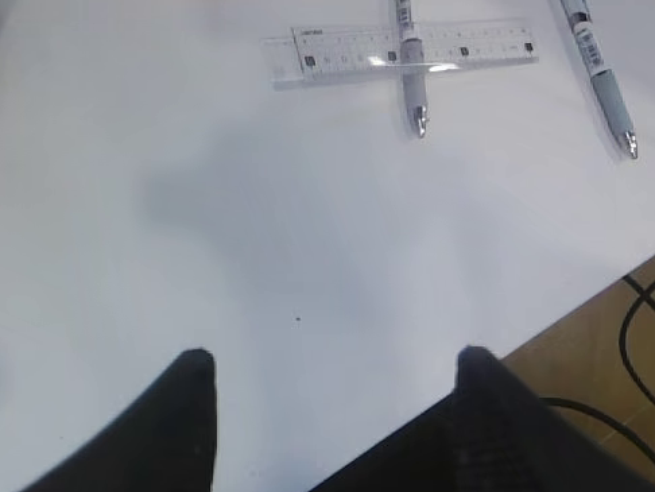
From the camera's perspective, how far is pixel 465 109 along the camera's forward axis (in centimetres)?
37.6

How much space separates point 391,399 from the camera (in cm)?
32.7

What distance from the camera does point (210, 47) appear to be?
33.9 centimetres

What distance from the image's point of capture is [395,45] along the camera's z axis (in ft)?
1.175

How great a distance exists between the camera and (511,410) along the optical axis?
3.74 inches

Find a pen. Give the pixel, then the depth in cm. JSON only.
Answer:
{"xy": [403, 12], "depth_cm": 36.9}

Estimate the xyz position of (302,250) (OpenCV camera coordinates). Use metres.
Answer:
(-0.012, 0.002, 0.330)

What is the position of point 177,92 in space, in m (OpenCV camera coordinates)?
(-0.075, -0.077, 0.328)

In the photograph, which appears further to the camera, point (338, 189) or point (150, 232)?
point (338, 189)

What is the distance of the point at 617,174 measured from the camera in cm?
39.8

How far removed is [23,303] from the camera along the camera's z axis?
0.288m

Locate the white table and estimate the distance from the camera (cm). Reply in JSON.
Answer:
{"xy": [162, 258], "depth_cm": 30.9}

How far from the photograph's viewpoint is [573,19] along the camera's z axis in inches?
16.05

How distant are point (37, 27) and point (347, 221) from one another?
17.6 cm

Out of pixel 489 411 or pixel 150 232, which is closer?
pixel 489 411

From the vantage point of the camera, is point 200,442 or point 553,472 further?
point 200,442

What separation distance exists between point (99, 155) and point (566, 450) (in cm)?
27.2

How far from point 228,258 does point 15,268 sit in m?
0.092

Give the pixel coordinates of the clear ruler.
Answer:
(400, 53)

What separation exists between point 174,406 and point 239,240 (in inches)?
9.00
